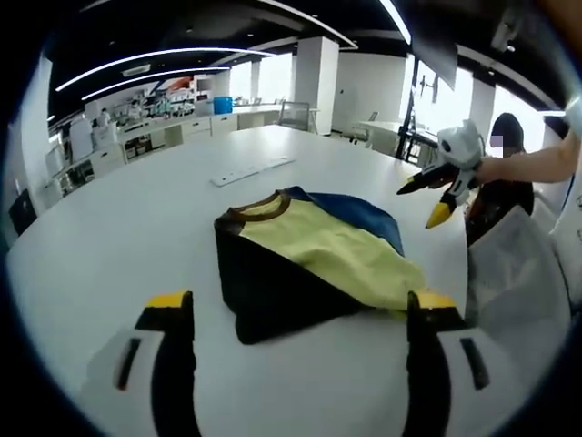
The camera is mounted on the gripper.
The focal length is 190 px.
Prompt: From where this photo was taken, how far away is the spot at pixel <266, 197>?
(A) 64 millimeters
(B) 423 millimeters
(C) 226 millimeters
(D) 120 millimeters
Response: B

Prompt: what is distance between the long white strip at <250, 170> and the folded garment at <309, 259>
(A) 382 millimeters
(B) 241 millimeters
(C) 604 millimeters
Response: A

Prompt: The spot at pixel <427, 209> and the long white strip at <250, 170>: which of them is farther from the lens?
(A) the spot at pixel <427, 209>
(B) the long white strip at <250, 170>
Response: B

